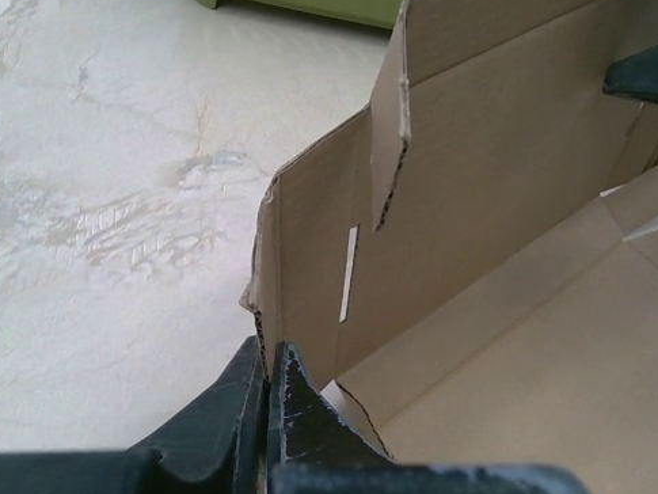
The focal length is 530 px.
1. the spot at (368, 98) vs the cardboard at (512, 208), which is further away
the spot at (368, 98)
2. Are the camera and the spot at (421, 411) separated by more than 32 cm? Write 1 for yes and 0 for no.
0
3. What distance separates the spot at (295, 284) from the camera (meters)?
roughly 0.155 m
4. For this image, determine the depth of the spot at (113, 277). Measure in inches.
roughly 10.7 in
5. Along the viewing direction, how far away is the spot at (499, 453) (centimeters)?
roughly 22.8 cm
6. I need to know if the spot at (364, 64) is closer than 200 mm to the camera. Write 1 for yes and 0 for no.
0
